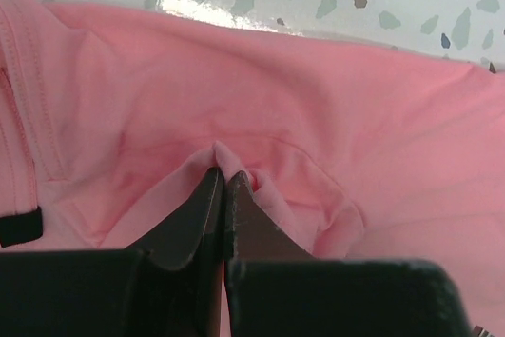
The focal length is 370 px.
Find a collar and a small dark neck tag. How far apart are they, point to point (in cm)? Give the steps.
Collar: at (28, 123), depth ~ 15.6 cm
Small dark neck tag: at (16, 227), depth ~ 17.9 cm
Gap across the image ~ 5.5 cm
Depth gap = 17.9 - 15.6 = 2.3 cm
Distance = sqrt(gap across the image**2 + depth gap**2) = sqrt(5.5**2 + 2.3**2) = 6.0 cm
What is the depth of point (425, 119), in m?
0.246
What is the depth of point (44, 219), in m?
0.184
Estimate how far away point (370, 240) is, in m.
0.261
